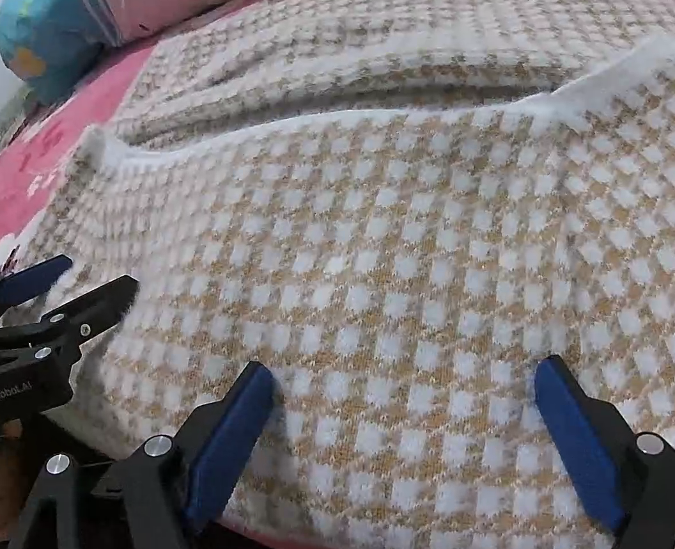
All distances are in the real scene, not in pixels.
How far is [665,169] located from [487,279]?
8.3cm

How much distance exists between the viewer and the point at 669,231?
97 mm

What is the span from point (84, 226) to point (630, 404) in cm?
29.5

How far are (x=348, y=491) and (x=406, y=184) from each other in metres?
0.104

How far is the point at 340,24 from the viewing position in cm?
20.0

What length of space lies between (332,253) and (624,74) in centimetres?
14.2

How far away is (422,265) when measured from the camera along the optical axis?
126 mm

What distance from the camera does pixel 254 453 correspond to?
0.380 feet

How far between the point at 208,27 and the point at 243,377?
296 mm

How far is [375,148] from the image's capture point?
0.146m

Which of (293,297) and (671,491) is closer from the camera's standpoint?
(671,491)

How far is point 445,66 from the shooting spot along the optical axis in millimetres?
144

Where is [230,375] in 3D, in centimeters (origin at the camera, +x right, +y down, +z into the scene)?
(-3.9, 3.5, 13.3)

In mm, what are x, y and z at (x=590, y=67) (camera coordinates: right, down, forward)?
(102, -87, 122)

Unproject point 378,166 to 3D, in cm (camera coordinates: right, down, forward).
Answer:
(1.5, -4.1, 14.3)

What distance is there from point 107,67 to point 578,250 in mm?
830

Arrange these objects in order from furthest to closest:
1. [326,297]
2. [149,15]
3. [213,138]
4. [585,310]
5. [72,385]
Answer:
[149,15], [213,138], [72,385], [326,297], [585,310]

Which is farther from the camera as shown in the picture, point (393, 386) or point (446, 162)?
point (446, 162)

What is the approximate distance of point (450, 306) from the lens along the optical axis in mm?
118

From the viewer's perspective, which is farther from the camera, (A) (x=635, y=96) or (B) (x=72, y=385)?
(B) (x=72, y=385)

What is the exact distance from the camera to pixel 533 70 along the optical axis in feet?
0.431

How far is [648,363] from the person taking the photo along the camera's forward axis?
86mm

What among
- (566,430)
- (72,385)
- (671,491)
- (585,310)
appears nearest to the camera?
(671,491)
